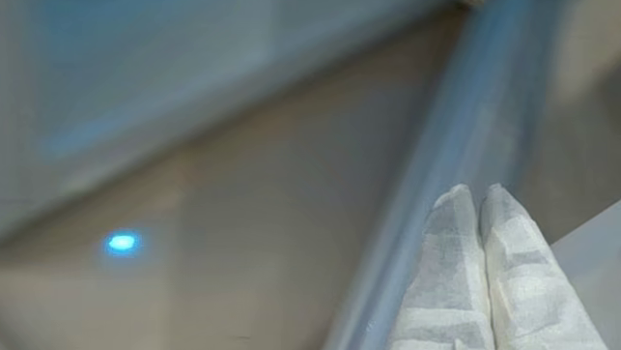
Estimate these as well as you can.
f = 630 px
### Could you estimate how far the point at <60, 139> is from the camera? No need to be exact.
27cm or so.

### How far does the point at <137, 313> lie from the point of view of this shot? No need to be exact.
It's 29cm away.

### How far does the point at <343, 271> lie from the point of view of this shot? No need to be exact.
34cm from the camera.

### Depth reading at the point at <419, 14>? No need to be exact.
44cm.

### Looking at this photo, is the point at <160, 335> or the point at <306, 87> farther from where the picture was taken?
Looks like the point at <306, 87>.

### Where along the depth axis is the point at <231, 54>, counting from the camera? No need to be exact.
That's 32cm.

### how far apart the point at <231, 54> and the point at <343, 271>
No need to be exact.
roughly 12cm

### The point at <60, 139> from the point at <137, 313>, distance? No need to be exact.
It comes to 8cm.

